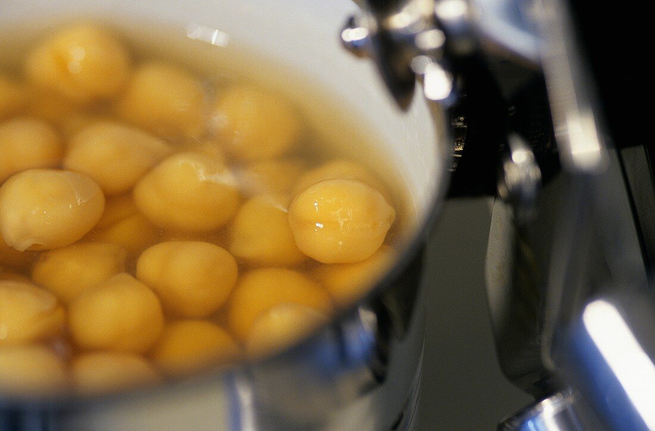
Query: Quick check: width of the yellow chickpea at (188, 193)?
Result: 1.3 cm.
Query: What's the real length of the submerged chickpea at (115, 155), longest dimension?
Result: 1.2 cm.
Query: Could you work out the distance between the submerged chickpea at (115, 155) and the yellow chickpea at (188, 193)?
Result: 1.0 cm.
